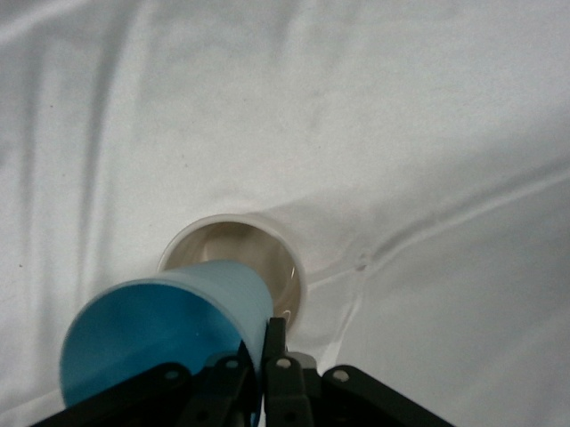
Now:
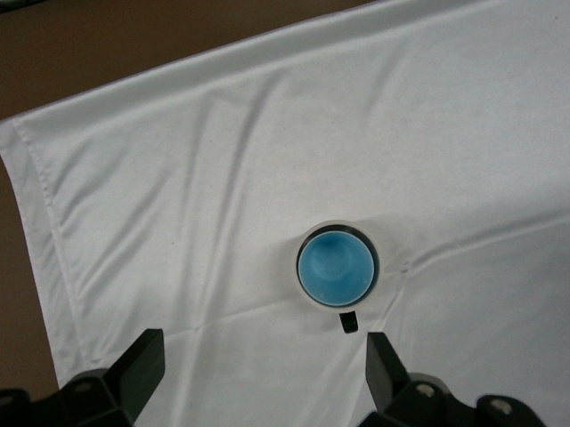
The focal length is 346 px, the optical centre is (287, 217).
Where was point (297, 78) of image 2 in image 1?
out of view
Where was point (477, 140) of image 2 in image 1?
[452, 57]
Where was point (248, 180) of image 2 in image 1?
[116, 159]
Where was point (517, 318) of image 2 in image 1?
[532, 316]
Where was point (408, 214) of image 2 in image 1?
[358, 183]
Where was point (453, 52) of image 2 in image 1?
out of view
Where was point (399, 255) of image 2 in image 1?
[351, 246]
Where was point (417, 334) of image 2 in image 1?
[389, 356]
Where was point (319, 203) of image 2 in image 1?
[224, 181]
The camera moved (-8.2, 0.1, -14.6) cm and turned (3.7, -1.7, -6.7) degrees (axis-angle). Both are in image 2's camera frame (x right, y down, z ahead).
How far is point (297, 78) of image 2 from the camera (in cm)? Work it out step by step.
Match in image 1: out of view, so can't triangulate
Depth by eye ≈ 44.7 cm
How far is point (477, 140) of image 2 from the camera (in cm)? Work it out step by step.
Match in image 1: (452, 57)
Lens distortion: small
Without the rotation = (452, 57) rotated by (-3.7, 1.7, 6.7) degrees = (477, 102)
Parallax in y = 102 - 140 = -38 px
Pixels from centre = 102 - 217 = -115 px
Depth = (focal length × move down - pixels from centre × move ahead) / parallax = (346 × 0.1 - (-115) × (-14.6)) / (-38) = (34.6 - 1679) / (-38) = -1644.4 / (-38) = 43.3 cm
